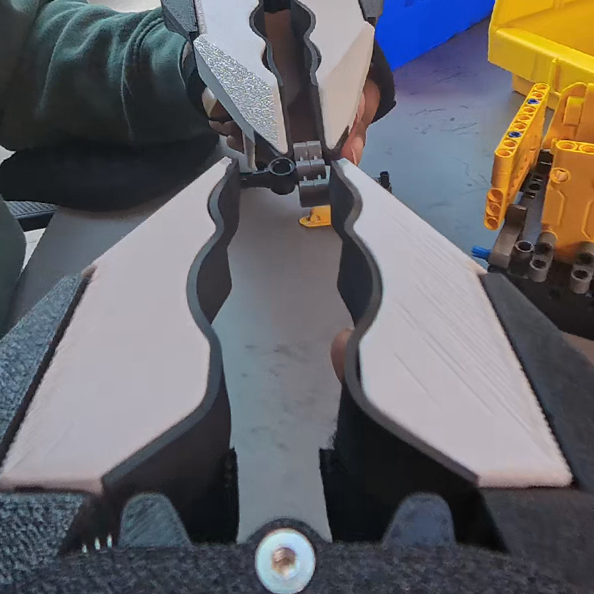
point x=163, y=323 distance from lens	0.085 m
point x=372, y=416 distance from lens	0.074 m
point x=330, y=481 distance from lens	0.208 m
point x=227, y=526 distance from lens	0.206 m
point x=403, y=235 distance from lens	0.104 m
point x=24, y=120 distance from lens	0.367 m
